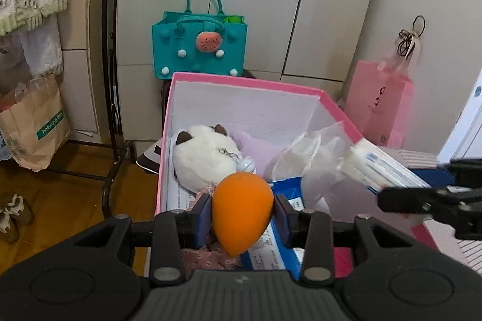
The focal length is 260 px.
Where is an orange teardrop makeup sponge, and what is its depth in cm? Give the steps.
Pixel: (243, 198)
Edges: (236, 256), (246, 172)
Apparent size = sqrt((246 - 236)^2 + (256 - 172)^2) = 85 px
Physical size ≈ 4.9 cm
Distance from the camera = focal length * physical size / apparent size = 260 * 4.9 / 85 = 15.0 cm
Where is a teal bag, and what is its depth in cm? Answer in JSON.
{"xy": [188, 41], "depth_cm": 74.8}
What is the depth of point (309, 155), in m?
0.26
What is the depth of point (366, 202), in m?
0.24
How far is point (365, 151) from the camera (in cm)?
16.9
